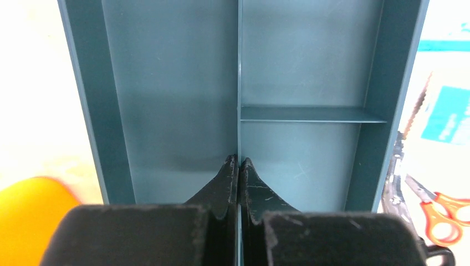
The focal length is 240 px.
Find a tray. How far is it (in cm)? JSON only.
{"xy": [167, 83], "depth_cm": 14.8}
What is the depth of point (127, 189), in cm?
16.9
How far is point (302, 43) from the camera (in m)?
0.136
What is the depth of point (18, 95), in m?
0.157
